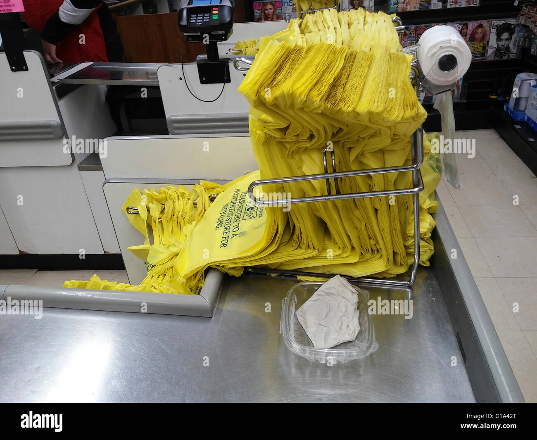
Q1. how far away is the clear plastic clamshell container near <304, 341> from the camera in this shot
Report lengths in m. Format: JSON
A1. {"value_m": 0.869}

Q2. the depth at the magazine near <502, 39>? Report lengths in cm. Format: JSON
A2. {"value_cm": 295.9}

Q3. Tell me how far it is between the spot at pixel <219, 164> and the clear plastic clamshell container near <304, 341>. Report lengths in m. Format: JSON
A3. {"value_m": 0.571}

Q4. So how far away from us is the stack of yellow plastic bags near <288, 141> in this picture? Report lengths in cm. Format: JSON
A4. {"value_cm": 84.9}

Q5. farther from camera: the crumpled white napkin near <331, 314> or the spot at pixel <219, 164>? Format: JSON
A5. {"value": "spot at pixel <219, 164>"}

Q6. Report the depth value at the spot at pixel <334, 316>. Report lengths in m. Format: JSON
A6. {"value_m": 0.892}

